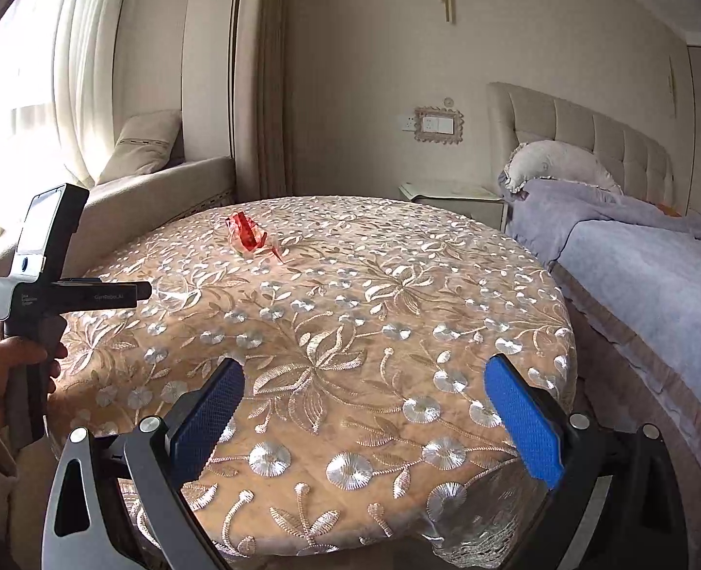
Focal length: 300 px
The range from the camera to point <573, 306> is 797 millimeters.
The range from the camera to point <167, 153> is 1014 millimeters.
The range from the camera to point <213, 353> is 230 millimeters.
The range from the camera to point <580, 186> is 1043 millimeters.
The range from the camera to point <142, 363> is 212 millimeters.
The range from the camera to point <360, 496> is 125 millimeters.
